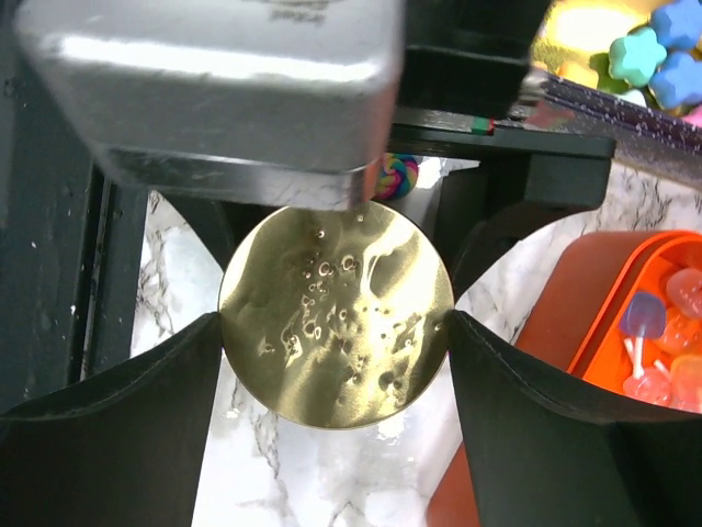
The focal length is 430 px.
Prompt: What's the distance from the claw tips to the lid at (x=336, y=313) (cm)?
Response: Roughly 0.4 centimeters.

